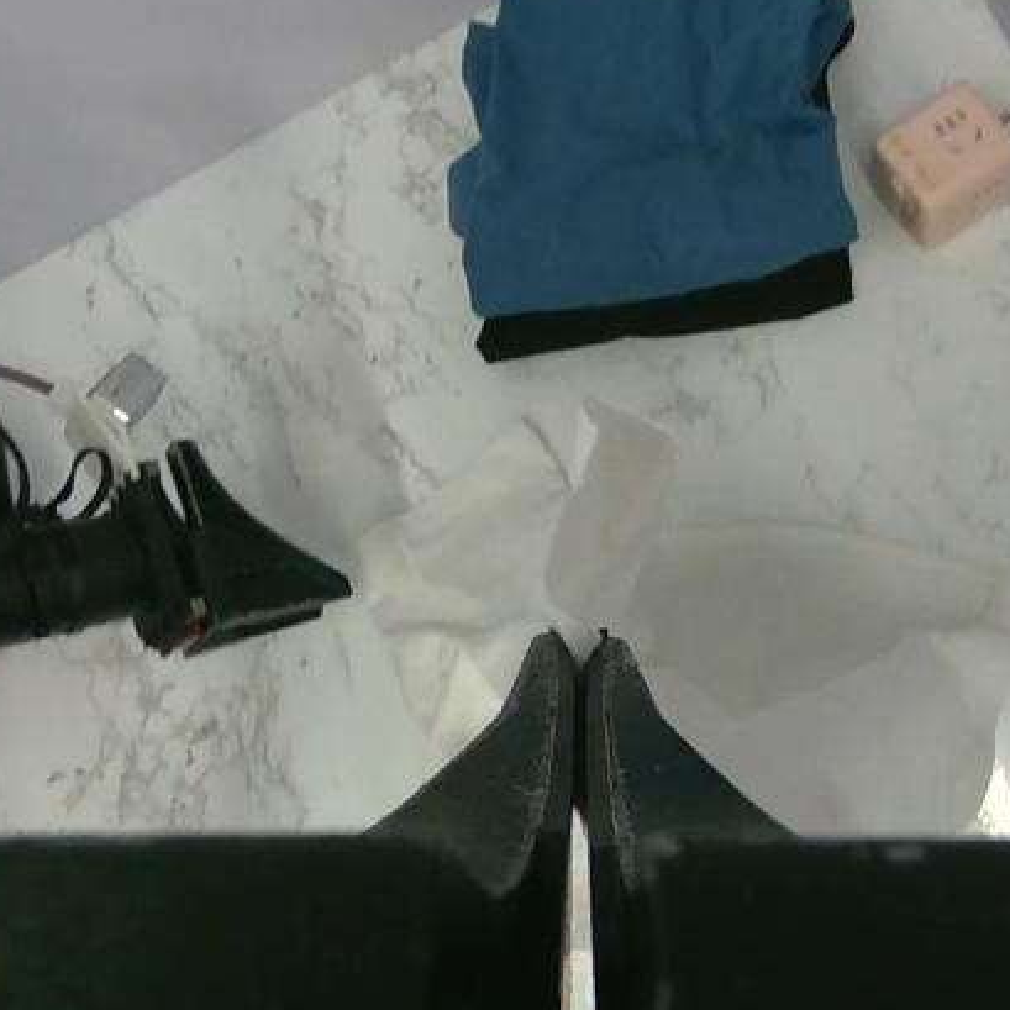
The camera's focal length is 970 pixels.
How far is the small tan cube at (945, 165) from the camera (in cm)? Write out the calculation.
Real size ≈ 6.8 cm
Edge pixels: (912, 117), (981, 217)
Size in the image = √((981 − 912)² + (217 − 117)²) = 121 px
Distance from the camera = focal length × real size / size in the image = 970 × 6.8 / 121 = 54.5 cm
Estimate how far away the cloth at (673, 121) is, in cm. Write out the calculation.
Real size ≈ 21.4 cm
Edge pixels: (462, 156), (810, 99)
Size in the image = √((810 − 462)² + (156 − 99)²) = 353 px
Distance from the camera = focal length × real size / size in the image = 970 × 21.4 / 353 = 58.8 cm
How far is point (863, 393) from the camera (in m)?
0.55
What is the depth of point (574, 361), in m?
0.61
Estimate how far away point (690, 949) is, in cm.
3.4
